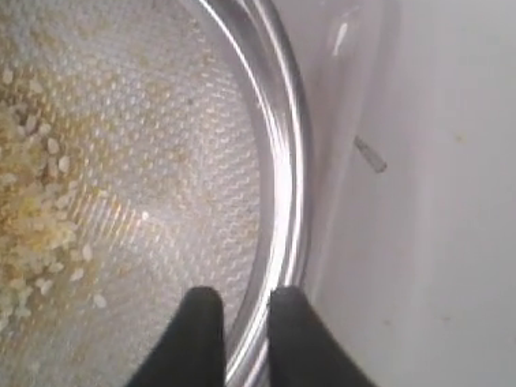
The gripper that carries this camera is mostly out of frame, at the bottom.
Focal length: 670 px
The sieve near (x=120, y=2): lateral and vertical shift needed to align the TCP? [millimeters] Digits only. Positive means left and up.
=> [35, 54]
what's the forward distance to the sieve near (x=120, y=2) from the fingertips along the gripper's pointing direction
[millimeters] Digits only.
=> 123
